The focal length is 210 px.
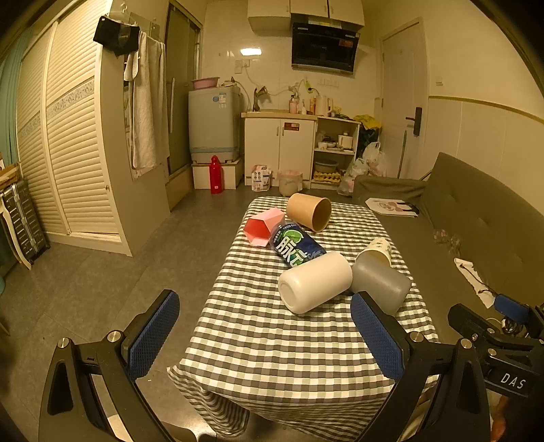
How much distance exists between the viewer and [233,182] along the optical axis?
6.938 feet

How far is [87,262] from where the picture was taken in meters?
1.058

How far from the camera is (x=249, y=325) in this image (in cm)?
28.2

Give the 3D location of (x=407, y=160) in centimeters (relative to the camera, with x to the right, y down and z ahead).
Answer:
(127.1, -64.1, 146.2)

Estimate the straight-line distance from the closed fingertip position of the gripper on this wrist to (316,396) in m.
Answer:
0.180

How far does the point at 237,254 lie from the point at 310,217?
0.605 ft

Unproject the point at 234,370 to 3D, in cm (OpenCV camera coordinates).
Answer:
(-3.7, 17.2, 21.9)

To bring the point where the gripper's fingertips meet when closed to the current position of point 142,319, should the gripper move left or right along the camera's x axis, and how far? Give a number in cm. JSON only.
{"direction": "left", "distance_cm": 5.3}

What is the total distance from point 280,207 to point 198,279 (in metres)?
0.666

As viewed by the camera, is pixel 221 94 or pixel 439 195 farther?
pixel 221 94

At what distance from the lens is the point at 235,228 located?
1.501 metres

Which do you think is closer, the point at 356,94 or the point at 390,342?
the point at 390,342

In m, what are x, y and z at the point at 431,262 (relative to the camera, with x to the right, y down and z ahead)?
(0.733, 0.131, 0.698)

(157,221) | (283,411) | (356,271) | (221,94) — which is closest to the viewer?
(283,411)

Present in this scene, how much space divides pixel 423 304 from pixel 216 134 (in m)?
2.060

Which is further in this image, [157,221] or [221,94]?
[221,94]

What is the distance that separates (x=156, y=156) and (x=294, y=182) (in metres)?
1.226

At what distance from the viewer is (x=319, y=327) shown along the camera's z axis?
0.277 metres

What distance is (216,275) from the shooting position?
1.084 m

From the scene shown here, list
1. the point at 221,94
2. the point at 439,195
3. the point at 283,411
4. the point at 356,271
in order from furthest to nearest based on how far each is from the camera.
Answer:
the point at 221,94 > the point at 439,195 > the point at 356,271 > the point at 283,411

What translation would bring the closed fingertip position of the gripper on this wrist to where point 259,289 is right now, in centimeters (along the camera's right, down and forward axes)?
(-0.9, 6.1, 21.4)

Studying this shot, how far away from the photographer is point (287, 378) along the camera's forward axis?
0.689ft

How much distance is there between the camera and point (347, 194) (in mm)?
2026

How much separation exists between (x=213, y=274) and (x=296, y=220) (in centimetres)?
71.7

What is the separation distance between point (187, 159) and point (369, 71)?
7.808 ft

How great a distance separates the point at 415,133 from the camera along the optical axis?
1.267m

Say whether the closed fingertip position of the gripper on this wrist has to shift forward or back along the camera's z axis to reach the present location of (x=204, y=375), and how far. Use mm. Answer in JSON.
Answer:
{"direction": "forward", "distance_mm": 78}
